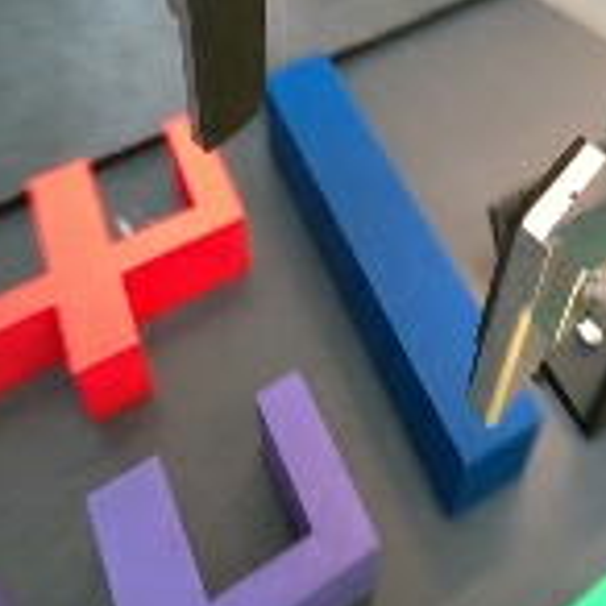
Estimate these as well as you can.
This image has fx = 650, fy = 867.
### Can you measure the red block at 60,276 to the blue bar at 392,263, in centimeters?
15.3 centimeters

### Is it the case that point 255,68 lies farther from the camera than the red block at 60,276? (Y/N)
N

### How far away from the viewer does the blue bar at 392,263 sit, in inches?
11.5 inches

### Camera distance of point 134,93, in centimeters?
37.9 centimeters

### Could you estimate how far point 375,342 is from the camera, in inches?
11.8 inches

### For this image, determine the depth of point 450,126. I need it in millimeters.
389 millimeters

